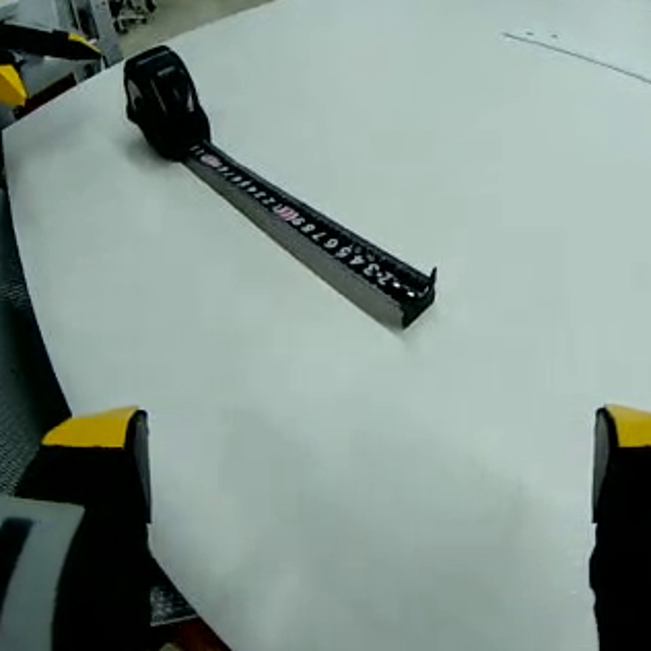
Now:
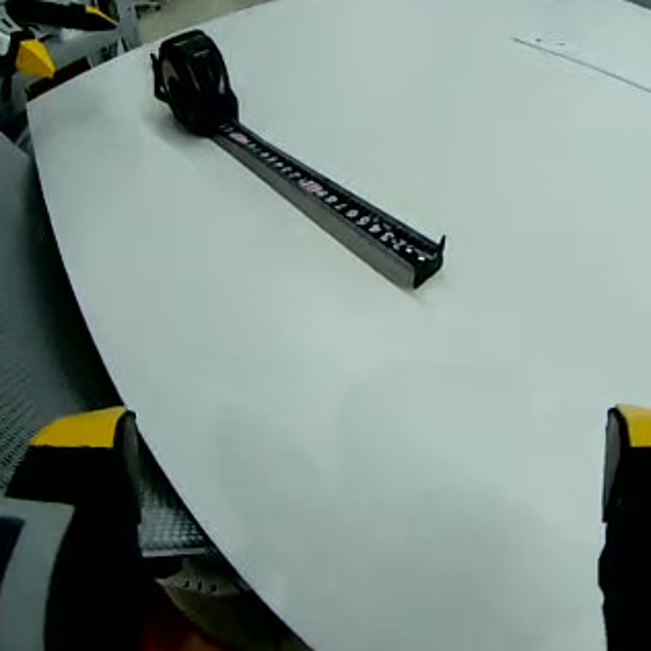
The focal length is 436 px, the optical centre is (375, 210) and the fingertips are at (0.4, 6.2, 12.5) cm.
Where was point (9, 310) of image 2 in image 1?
out of view
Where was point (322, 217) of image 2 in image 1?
[300, 249]
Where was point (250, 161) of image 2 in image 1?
[222, 187]
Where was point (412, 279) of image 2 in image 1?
[401, 318]
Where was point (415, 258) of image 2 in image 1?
[403, 294]
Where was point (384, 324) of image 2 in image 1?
[370, 369]
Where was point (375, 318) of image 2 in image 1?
[361, 362]
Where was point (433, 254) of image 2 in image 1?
[423, 289]
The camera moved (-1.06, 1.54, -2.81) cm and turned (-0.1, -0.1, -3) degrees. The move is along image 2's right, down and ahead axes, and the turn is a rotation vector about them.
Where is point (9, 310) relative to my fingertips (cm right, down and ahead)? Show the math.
Match in image 1: out of view, so can't triangulate
Depth ≈ 19.5 cm
Right of the camera ≈ -22.9 cm
Down from the camera ≈ 6.2 cm
From the fingertips = (right, down, depth) − fingertips = (-22.9, 6.2, 19.5) − (0.4, 6.2, 12.5) = (-23.3, 0.0, 7.0) cm
Between the fingers? no
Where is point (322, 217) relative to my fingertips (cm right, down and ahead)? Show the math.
Match in image 1: (300, 249)
Lens distortion: small
Without the rotation = (300, 249) rotated by (0.1, 0.1, 3) degrees = (299, 244)
Disparity in y = 244 − 217 = 27 px
Pixels from centre = 244 − 210 = 34 px
Depth = (focal length × move down − pixels from centre × move ahead) ÷ disparity = (436 × 1.54 − 34 × (-2.81)) ÷ 27 = (671.44 − (-95.54)) ÷ 27 = 766.98 ÷ 27 = 28.4 cm
Right of the camera = (x − centre x) × depth ÷ focal length = (322 − 375) × 28.4 ÷ 436 = -3.5 cm
Down from the camera = (y − centre y) × depth ÷ focal length = (217 − 210) × 28.4 ÷ 436 = 0.5 cm
From the fingertips = (right, down, depth) − fingertips = (-3.5, 0.5, 28.4) − (0.4, 6.2, 12.5) = (-3.9, -5.7, 15.9) cm
Between the fingers? no
